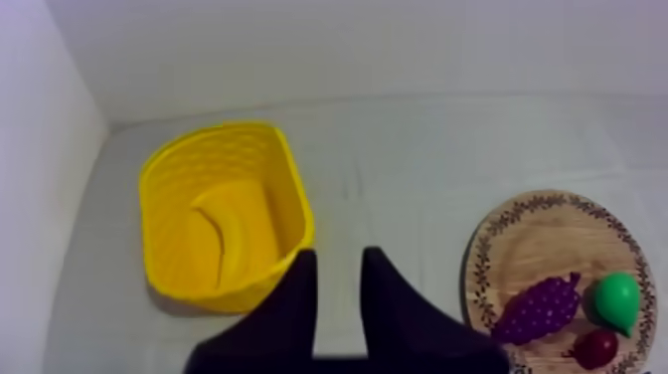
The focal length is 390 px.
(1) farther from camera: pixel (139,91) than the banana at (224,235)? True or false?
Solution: true
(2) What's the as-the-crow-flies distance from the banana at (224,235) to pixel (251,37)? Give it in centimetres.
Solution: 31.2
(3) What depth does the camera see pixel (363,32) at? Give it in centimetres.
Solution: 58.2
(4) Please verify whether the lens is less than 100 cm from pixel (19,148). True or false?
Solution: true
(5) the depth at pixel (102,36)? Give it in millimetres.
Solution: 522
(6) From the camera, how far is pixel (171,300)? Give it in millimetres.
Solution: 461
